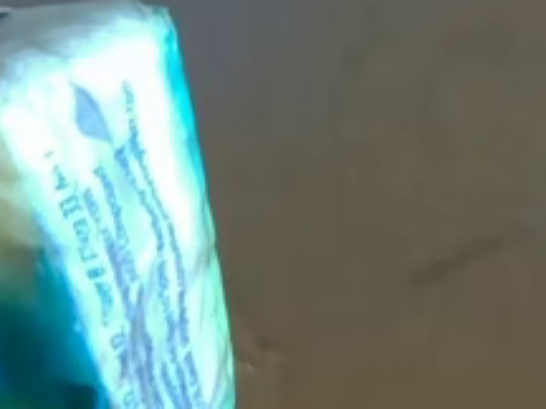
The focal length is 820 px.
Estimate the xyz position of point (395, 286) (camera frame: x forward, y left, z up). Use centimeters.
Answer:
(24.6, -3.4, -2.4)

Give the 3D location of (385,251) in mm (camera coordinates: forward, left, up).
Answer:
(240, -31, -13)

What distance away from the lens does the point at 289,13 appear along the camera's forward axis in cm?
20.5

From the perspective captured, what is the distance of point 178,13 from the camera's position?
206 millimetres

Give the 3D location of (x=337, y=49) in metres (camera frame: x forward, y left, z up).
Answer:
(0.210, -0.015, 0.038)

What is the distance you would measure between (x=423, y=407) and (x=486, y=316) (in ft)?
0.132

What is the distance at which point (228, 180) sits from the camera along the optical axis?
230 mm

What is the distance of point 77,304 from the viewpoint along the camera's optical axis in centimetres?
6.8

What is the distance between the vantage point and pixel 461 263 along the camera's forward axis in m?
0.241

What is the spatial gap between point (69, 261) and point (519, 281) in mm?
197

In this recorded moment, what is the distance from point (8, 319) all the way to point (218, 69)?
151 mm

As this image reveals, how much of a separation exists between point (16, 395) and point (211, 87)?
0.493 ft

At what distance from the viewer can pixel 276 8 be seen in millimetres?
205

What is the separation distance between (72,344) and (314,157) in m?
0.161

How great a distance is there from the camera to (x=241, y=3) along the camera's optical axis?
20.5cm

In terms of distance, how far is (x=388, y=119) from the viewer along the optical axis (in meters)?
0.219

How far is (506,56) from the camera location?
210 mm
